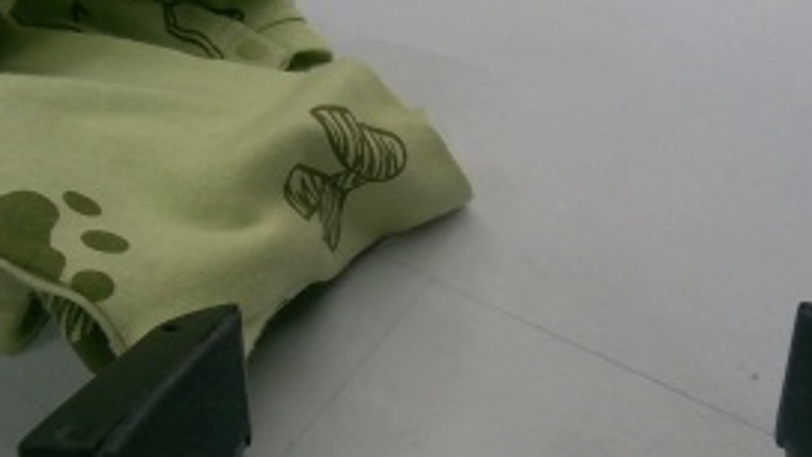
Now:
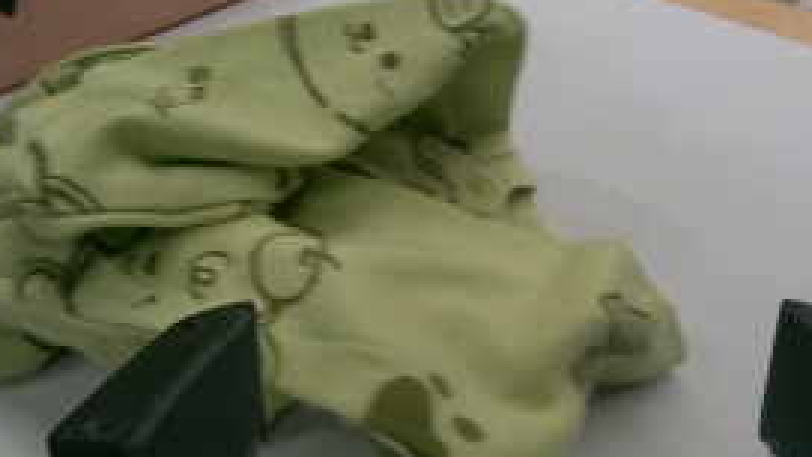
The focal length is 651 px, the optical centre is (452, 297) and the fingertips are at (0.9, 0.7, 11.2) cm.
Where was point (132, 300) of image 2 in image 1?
out of view
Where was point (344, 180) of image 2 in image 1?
[46, 36]
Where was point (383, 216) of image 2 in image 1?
[87, 67]
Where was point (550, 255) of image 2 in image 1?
[283, 86]
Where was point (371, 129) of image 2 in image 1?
out of view
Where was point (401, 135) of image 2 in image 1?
[145, 1]
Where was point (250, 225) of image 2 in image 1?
out of view
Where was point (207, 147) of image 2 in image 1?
out of view
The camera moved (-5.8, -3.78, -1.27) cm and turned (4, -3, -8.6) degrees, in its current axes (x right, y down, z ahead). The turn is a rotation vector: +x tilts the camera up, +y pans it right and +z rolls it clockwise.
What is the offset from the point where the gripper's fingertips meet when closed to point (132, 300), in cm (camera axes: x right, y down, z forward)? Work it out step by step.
Same point in image 1: out of view, so can't triangulate
Depth by eye ≈ 15.4 cm
Right of the camera = (x - centre x) · depth / focal length = (132 - 452) · 15.4 / 651 = -7.6 cm
Down from the camera = (y - centre y) · depth / focal length = (300 - 297) · 15.4 / 651 = 0.1 cm
Offset = (right, down, depth) - fingertips = (-7.6, 0.1, 15.4) - (0.9, 0.7, 11.2) = (-8.5, -0.6, 4.2) cm
Between the fingers? no
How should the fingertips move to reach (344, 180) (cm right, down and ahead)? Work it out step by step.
Same point in image 1: (46, 36)
Lens distortion: small
Without the rotation = (46, 36) rotated by (-4, 3, 8.6) degrees = (139, 42)
Parallax in x = 139 - 344 = -205 px
Pixels from centre = 139 - 452 = -313 px
Depth = (focal length · move right - pixels from centre · move ahead) / parallax = (651 · (-5.8) - (-313) · (-1.27)) / (-205) = (-3775.8 - 397.51) / (-205) = -4173.31 / (-205) = 20.4 cm
Right of the camera = (x - centre x) · depth / focal length = (344 - 452) · 20.4 / 651 = -3.4 cm
Down from the camera = (y - centre y) · depth / focal length = (180 - 297) · 20.4 / 651 = -3.7 cm
Offset = (right, down, depth) - fingertips = (-3.4, -3.7, 20.4) - (0.9, 0.7, 11.2) = (-4.3, -4.4, 9.2) cm
Between the fingers? no
